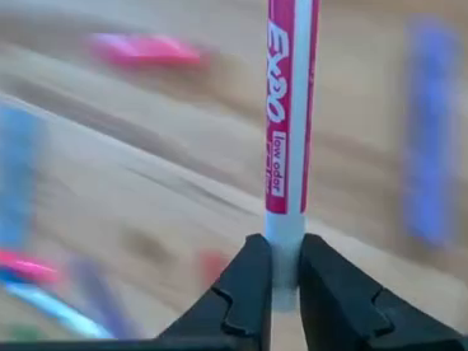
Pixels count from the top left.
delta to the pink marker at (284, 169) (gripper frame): Left 0.3 centimetres, up 2.6 centimetres, back 1.0 centimetres
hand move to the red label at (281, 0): Left 0.4 centimetres, up 6.0 centimetres, back 0.9 centimetres
